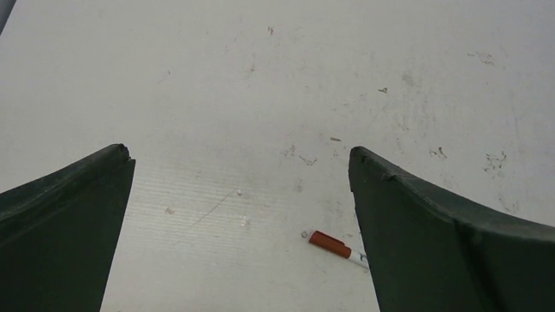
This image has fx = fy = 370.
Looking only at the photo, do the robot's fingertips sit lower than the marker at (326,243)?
no
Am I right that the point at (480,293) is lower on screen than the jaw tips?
yes
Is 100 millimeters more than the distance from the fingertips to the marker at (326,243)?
no
